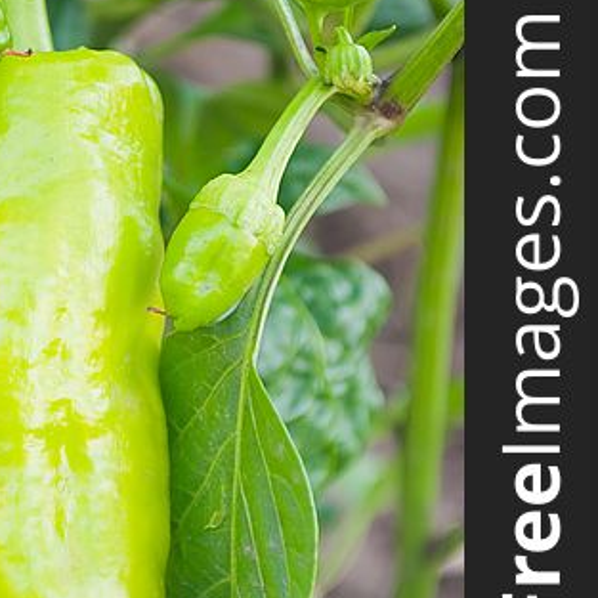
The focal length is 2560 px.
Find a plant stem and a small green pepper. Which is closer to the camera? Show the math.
Plant stem: pixel (425, 442), depth ≈ 58.4 cm
Small green pepper: pixel (234, 224), depth ≈ 42.6 cm
Compare the depths: 42.6 < 58.4
Closer to the camera: small green pepper
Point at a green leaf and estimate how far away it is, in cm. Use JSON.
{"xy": [230, 566], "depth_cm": 44.3}
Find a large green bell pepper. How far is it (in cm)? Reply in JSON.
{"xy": [39, 354], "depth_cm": 43.9}
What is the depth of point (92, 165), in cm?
44.2
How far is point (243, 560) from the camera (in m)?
0.439
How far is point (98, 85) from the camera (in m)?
0.446
